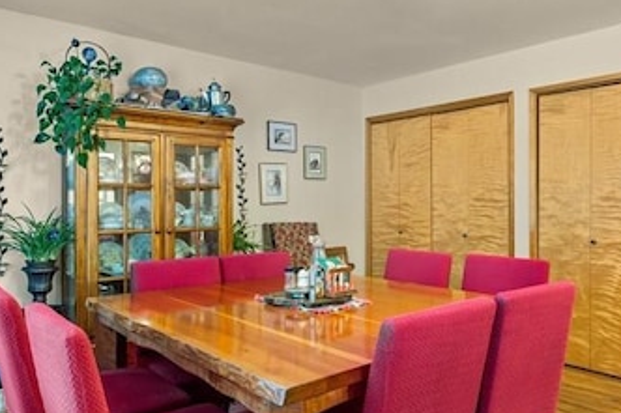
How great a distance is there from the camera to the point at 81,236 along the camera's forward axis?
315 cm

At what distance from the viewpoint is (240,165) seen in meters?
4.37

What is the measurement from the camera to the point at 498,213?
4153 mm

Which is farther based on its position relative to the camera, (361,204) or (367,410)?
(361,204)

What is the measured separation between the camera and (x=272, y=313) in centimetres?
202

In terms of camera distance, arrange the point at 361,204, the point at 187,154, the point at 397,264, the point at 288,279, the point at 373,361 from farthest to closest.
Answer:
the point at 361,204
the point at 187,154
the point at 397,264
the point at 288,279
the point at 373,361

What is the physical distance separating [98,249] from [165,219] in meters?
0.47

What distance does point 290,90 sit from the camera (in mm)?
4778

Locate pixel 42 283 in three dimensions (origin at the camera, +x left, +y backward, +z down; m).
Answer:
(1.54, -3.02, 0.44)

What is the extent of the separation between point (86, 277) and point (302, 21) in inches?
82.8

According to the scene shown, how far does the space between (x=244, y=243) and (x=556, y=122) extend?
2.51 metres

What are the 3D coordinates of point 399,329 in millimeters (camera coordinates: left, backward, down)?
(-219, -1282, 305)

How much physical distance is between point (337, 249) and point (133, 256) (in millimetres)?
2201

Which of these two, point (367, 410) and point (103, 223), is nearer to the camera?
point (367, 410)

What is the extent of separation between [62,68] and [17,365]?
2107 mm

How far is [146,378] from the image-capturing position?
2.10 metres

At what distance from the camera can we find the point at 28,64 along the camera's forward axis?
10.9ft

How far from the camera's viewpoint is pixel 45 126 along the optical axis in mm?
3117

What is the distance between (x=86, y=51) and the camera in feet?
11.0

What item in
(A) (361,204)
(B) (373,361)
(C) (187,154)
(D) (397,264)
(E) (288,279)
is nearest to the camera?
(B) (373,361)

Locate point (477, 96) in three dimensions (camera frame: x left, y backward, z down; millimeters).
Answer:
(-1383, -4288, -909)

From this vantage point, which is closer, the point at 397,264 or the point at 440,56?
the point at 397,264

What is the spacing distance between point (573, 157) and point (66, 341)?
11.8ft
